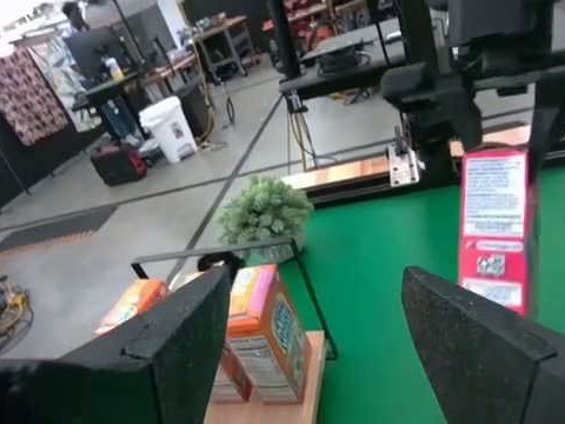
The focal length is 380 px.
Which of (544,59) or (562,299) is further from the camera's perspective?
(562,299)

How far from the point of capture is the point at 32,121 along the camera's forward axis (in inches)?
196.12

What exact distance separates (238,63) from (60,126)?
8.823 feet

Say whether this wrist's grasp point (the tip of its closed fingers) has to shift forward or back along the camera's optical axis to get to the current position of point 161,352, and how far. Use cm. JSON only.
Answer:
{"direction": "back", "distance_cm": 4.8}

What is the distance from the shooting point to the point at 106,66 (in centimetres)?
380.7

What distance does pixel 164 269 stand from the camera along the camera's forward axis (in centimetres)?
236.8

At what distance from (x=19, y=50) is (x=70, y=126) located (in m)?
1.093

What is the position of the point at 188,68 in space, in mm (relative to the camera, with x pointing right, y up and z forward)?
(-1288, 1965, 5242)

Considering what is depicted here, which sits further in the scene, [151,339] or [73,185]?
[73,185]

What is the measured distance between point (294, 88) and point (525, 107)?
224.9cm

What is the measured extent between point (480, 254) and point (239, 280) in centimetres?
20.5

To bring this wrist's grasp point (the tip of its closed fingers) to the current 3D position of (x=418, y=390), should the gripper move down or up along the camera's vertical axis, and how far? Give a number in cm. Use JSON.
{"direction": "down", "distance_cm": 16.2}

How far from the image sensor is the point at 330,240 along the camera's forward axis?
649 millimetres

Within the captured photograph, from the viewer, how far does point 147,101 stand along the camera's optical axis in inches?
177.59

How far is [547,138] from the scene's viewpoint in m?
0.267

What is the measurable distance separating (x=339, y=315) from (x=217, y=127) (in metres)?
4.433

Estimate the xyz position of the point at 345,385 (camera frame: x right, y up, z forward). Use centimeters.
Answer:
(6.9, -19.1, 41.6)

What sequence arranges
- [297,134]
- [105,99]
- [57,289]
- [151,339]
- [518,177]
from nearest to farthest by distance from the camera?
[151,339], [518,177], [297,134], [57,289], [105,99]

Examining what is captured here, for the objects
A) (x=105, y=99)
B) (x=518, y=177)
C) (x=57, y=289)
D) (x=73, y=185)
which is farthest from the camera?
(x=73, y=185)

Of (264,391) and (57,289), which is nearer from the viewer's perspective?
(264,391)

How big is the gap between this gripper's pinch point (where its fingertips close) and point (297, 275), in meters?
0.498

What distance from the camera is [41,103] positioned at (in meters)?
5.110

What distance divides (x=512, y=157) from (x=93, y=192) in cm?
452.4

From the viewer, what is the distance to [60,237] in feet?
11.302

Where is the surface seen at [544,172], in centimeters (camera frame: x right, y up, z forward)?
(42.1, 6.3, 60.9)

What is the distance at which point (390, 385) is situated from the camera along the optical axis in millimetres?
399

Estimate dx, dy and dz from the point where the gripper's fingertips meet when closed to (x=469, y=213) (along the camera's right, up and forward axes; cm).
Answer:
(12.0, 1.9, 15.6)
